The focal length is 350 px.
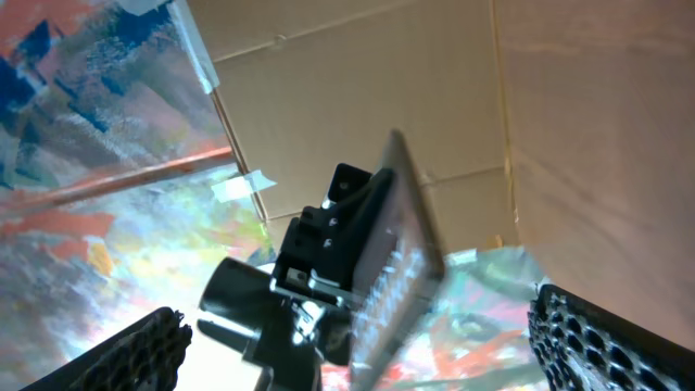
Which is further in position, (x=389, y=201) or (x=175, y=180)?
(x=175, y=180)

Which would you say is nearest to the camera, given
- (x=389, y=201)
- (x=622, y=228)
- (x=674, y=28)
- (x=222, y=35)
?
(x=389, y=201)

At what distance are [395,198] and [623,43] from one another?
335 mm

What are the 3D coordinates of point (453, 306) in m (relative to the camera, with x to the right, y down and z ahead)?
(0.301, 0.312, 0.969)

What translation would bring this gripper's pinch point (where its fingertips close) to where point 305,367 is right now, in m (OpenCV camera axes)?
(-0.030, 0.101, 0.180)

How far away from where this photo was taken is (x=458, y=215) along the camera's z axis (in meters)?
0.854

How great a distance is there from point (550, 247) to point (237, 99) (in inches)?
27.55

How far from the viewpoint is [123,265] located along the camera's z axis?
954 millimetres

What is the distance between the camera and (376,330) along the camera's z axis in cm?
16.1

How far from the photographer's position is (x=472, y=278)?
93.1 centimetres

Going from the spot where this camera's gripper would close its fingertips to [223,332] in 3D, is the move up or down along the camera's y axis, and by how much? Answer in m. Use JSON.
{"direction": "down", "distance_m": 0.078}

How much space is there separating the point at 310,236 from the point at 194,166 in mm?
666

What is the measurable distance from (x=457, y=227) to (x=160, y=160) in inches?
28.85

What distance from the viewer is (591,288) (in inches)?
21.17

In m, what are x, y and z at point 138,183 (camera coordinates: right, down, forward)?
(-0.502, -0.026, 0.854)

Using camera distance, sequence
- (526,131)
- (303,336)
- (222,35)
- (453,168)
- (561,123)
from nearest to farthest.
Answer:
(303,336) < (561,123) < (526,131) < (222,35) < (453,168)

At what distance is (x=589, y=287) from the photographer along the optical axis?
1.774 feet

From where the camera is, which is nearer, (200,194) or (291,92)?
(291,92)

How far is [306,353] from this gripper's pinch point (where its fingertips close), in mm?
200

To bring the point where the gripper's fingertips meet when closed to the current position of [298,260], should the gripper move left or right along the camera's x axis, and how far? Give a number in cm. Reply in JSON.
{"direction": "left", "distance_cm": 3.2}

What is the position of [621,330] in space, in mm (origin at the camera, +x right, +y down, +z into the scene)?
(55, 27, 69)

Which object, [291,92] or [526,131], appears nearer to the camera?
[526,131]

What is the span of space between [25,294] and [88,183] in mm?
459

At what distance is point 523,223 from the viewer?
2.576 feet

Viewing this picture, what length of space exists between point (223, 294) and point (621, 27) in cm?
45.1

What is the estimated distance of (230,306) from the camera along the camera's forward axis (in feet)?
0.921

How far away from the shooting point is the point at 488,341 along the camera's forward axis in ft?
3.302
